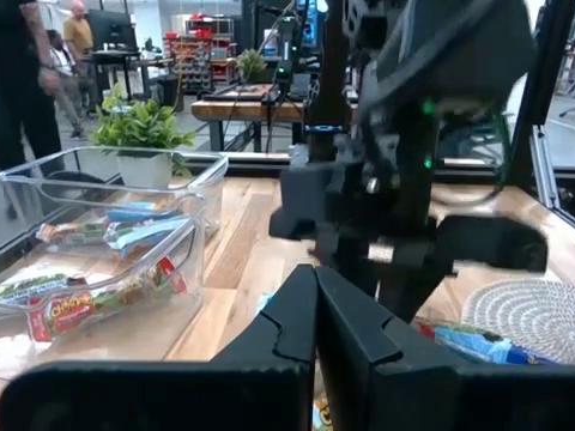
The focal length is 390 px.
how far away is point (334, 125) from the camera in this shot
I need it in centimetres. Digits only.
70.5

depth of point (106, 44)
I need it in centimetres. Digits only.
405.0

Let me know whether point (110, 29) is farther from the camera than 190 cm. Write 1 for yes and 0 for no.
1

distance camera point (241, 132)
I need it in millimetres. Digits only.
1753

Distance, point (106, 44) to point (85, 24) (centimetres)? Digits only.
25.0

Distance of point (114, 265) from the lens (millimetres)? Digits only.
452

